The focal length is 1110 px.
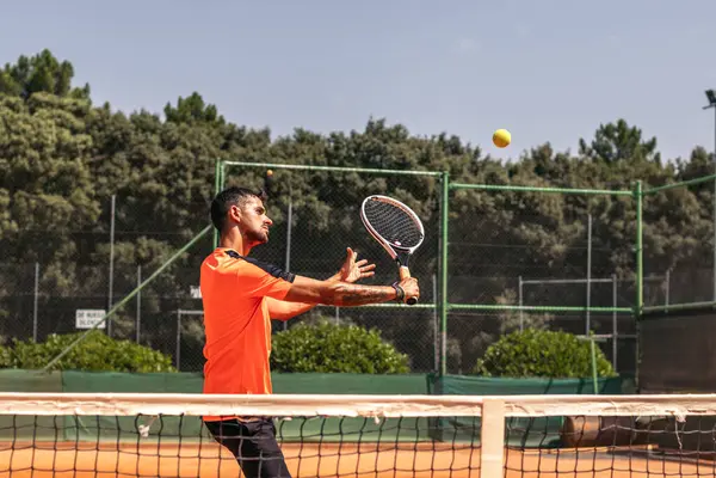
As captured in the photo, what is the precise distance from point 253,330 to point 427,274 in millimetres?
13740

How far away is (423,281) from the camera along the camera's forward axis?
1806cm

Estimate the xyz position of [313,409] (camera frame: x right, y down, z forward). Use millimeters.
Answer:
(-190, 722, 4715)

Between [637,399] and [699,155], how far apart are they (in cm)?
3548

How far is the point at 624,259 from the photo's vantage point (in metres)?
23.4

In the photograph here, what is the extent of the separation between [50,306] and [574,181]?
22.1 m

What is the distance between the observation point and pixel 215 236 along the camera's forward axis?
13.5m

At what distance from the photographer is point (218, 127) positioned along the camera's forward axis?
1485 inches

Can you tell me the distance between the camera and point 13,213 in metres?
28.5

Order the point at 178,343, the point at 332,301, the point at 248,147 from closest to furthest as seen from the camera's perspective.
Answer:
the point at 332,301 → the point at 178,343 → the point at 248,147

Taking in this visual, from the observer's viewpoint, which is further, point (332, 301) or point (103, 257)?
point (103, 257)

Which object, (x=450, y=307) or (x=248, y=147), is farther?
(x=248, y=147)

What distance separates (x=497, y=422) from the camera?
4.69 m

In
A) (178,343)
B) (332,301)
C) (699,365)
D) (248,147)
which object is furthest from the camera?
(248,147)

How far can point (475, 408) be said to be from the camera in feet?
15.8

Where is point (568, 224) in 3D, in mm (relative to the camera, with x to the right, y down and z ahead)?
(4014, -284, 21172)

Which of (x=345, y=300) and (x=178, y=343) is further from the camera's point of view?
(x=178, y=343)

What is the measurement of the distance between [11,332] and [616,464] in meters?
10.3

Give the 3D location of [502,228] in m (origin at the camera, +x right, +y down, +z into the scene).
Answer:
(2.37, -0.17, 18.17)

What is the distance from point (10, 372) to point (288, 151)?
70.5 ft

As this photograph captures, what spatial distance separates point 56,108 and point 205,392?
1222 inches

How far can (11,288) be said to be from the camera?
1867 centimetres

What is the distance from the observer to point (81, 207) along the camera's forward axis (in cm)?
2848
